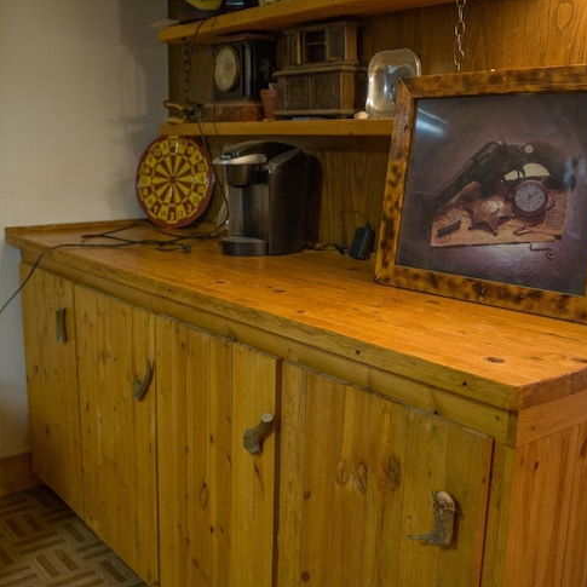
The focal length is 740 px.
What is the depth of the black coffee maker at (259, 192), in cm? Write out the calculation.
Opposite edges: (263, 141), (263, 256)
Actual size ~ 34.1 cm
Size in the image = 256 - 141 = 115 px
Depth = focal length * actual size / size in the image = 740 * 34.1 / 115 = 219.4 cm
